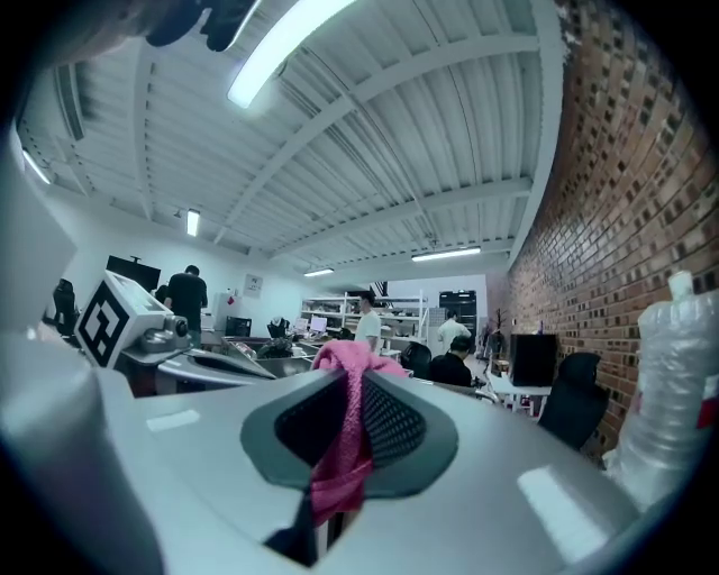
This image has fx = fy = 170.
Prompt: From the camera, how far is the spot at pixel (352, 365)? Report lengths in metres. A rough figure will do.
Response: 0.10 metres

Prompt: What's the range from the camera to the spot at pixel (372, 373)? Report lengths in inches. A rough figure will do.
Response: 4 inches

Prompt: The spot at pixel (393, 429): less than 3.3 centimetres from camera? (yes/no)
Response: no

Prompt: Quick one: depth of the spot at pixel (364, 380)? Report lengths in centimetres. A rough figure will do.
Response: 10 centimetres

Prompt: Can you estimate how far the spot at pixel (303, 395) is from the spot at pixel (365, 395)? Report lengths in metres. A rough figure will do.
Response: 0.05 metres

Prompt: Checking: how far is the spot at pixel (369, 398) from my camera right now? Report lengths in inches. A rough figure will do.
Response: 4 inches

